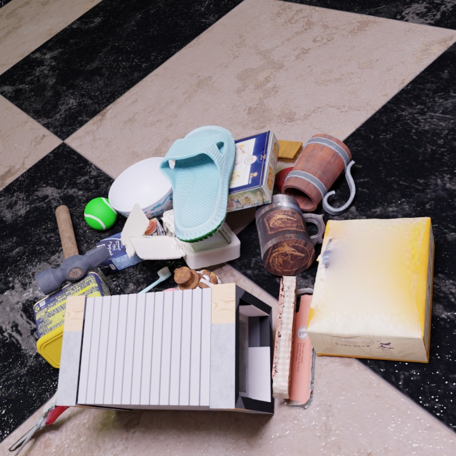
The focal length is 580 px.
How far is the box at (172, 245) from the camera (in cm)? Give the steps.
Opposite edges: (122, 229), (239, 253)
Real span ≈ 20.2 cm
Apparent span = √((239 - 122)² + (253 - 229)²) = 119 px
Distance = focal length · real span / apparent span = 580 · 20.2 / 119 = 98.5 cm
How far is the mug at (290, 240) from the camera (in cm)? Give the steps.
Opposite edges: (288, 195), (288, 276)
Real span ≈ 12.7 cm
Apparent span = 276 - 195 = 81 px
Distance = focal length · real span / apparent span = 580 · 12.7 / 81 = 90.9 cm
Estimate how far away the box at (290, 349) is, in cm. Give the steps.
Opposite edges: (295, 276), (288, 405)
Real span ≈ 17.6 cm
Apparent span = √((295 - 288)² + (405 - 276)²) = 129 px
Distance = focal length · real span / apparent span = 580 · 17.6 / 129 = 79.1 cm
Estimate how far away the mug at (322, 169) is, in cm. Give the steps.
Opposite edges: (328, 135), (328, 213)
Real span ≈ 13.1 cm
Apparent span = 213 - 135 = 78 px
Distance = focal length · real span / apparent span = 580 · 13.1 / 78 = 97.4 cm
